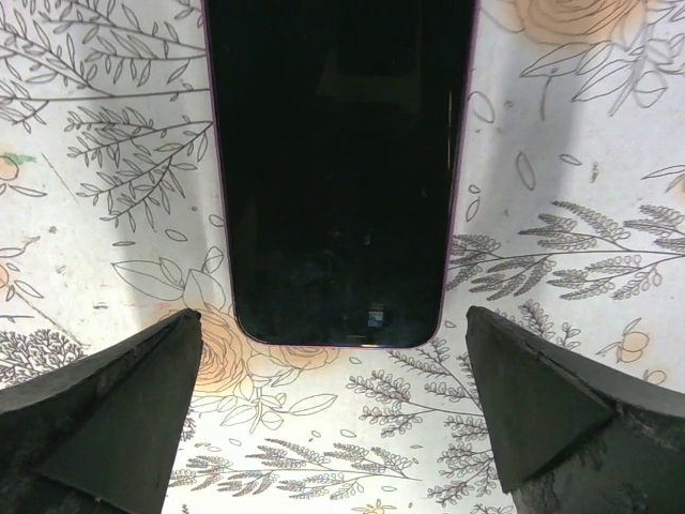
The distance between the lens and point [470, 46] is 12.1cm.
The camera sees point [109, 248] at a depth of 15.7cm.
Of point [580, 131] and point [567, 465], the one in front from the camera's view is point [567, 465].
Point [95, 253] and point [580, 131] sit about 16.2cm from each other.
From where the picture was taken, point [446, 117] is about 12.9cm away.
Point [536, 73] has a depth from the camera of 13.3cm.
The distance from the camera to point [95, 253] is 15.8cm.
